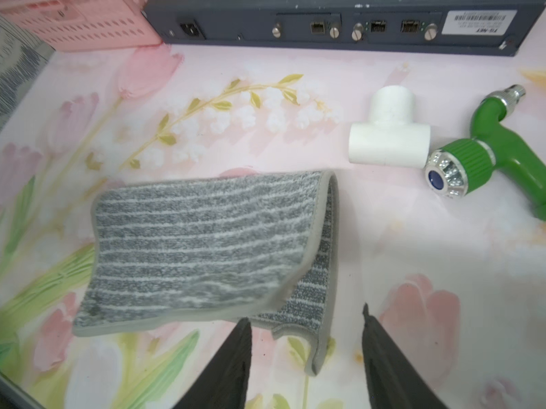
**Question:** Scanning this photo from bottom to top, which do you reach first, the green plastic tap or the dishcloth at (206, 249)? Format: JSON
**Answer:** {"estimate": "the dishcloth"}

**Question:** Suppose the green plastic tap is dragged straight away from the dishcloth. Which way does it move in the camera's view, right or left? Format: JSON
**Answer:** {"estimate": "right"}

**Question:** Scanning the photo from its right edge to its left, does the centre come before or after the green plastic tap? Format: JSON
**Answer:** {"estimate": "after"}

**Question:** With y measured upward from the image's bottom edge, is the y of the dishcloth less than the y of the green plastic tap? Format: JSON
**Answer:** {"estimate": "yes"}

